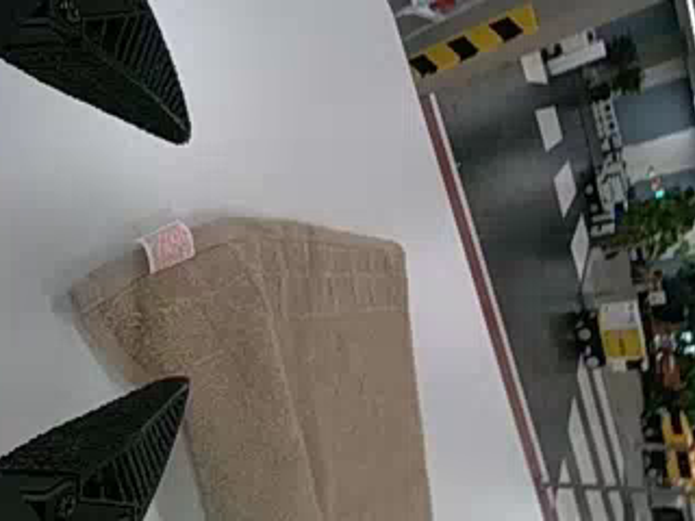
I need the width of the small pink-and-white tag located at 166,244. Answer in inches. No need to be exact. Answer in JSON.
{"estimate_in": 1}
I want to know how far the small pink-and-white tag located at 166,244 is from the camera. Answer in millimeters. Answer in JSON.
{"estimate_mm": 269}
